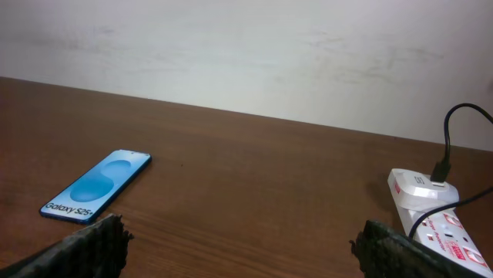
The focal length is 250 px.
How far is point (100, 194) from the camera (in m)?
0.346
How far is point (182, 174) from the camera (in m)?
0.410
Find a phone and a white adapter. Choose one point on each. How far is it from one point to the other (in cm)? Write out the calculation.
Phone: at (81, 201), depth ≈ 33.1 cm
White adapter: at (418, 195), depth ≈ 31.5 cm
Gap across the image ≈ 43.9 cm
Depth gap = 33.1 − 31.5 = 1.6 cm
Distance = √(gap across the image² + depth gap²) = √(43.9² + 1.6²) = 43.9 cm
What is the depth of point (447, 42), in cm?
47.7
